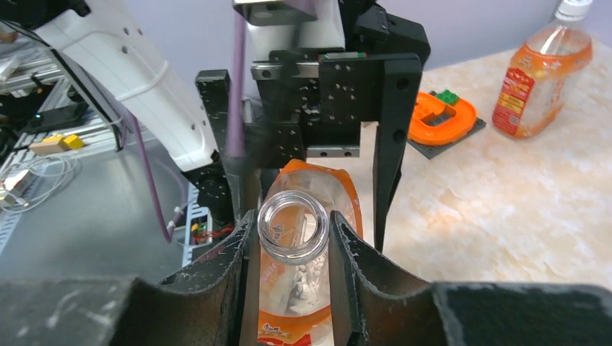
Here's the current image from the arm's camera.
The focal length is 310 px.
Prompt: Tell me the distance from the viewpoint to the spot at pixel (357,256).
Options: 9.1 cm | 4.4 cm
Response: 9.1 cm

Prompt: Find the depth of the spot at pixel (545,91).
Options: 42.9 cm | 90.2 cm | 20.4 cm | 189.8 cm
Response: 42.9 cm

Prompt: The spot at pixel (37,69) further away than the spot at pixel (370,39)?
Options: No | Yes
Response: Yes

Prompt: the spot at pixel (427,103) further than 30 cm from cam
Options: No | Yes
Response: Yes

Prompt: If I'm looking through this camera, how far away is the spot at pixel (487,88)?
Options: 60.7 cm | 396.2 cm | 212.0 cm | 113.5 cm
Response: 60.7 cm

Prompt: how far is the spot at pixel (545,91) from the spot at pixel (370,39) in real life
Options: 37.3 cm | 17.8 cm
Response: 37.3 cm

